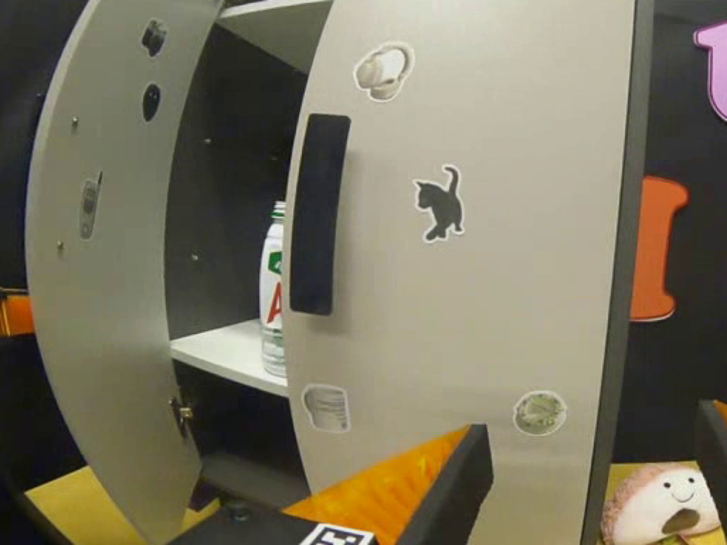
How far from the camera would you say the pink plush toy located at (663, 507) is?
Roughly 18.6in.

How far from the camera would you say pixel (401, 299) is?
Roughly 14.7in.

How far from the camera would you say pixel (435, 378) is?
Roughly 14.7in.

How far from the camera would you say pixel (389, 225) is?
Roughly 14.6in.

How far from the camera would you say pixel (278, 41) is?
Roughly 22.9in.

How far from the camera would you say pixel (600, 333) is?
Roughly 12.8in.

